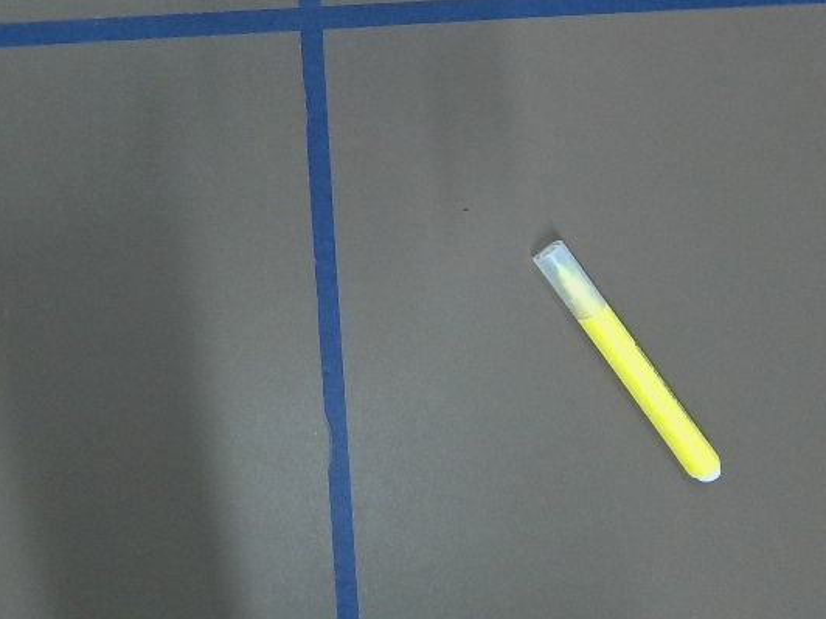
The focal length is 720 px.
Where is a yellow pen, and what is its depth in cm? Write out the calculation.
Location: (628, 360)
Opposite edges: (544, 246), (714, 480)
Apparent size = sqrt((714 - 544)^2 + (480 - 246)^2) = 289 px
Real size: about 14.0 cm
Distance from the camera = focal length * real size / apparent size = 720 * 14.0 / 289 = 34.9 cm
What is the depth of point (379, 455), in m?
0.337
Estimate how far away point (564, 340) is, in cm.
33.9
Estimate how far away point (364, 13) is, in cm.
32.4
